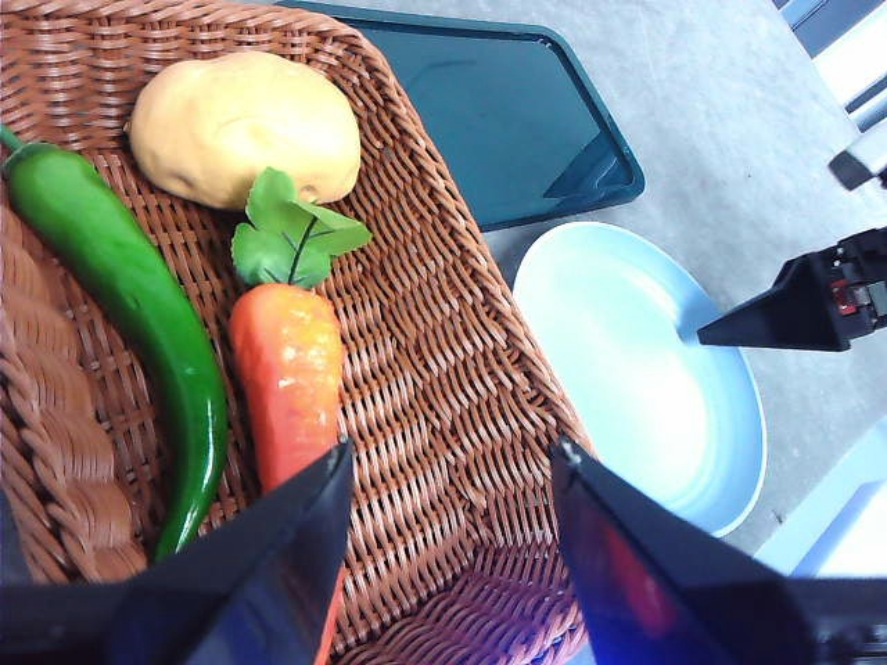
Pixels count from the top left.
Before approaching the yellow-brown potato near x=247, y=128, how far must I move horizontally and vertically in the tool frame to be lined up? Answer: left by 7.9 centimeters / up by 6.1 centimeters
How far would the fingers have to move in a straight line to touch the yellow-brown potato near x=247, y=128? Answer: 17.1 centimeters
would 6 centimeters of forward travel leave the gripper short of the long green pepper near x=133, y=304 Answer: yes
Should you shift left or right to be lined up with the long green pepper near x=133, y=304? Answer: left
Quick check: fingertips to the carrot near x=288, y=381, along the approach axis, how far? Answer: 9.6 centimeters
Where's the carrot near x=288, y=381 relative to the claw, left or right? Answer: left
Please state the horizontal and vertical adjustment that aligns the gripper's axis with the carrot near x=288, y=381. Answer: left by 6.1 centimeters / down by 2.6 centimeters
